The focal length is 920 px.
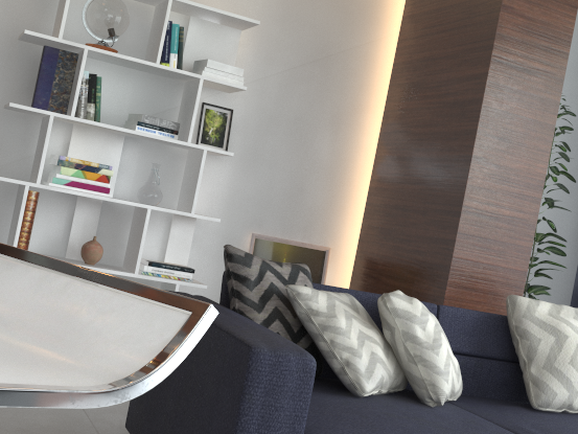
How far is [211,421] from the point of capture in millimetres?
2308

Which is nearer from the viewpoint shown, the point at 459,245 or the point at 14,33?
the point at 459,245

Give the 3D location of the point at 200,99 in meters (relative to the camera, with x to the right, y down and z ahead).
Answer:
(-0.49, -0.65, 5.15)

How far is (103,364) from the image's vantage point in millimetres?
821

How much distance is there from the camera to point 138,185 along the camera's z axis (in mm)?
5057

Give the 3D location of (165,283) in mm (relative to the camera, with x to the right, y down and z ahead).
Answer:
(-666, 362, 5041)

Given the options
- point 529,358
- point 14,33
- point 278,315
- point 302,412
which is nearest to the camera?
point 302,412

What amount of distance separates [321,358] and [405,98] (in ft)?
8.37

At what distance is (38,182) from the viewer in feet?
15.0

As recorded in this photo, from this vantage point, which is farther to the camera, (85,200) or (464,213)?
(85,200)

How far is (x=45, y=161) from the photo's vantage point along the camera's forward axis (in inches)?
192

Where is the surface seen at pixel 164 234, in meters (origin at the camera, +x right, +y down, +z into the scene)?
(-0.68, 0.10, 5.13)

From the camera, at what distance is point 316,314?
9.23ft

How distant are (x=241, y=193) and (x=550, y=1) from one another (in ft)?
6.47

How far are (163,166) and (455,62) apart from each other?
167 cm

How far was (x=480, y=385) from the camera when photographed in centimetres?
338

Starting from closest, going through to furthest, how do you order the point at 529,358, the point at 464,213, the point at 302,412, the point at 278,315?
the point at 302,412 < the point at 278,315 < the point at 529,358 < the point at 464,213

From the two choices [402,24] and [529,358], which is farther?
[402,24]

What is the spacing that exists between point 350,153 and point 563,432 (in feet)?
9.43

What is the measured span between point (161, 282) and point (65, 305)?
4228 mm

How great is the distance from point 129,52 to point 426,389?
9.40ft

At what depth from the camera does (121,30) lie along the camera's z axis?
470cm

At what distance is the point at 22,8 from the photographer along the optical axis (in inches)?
188
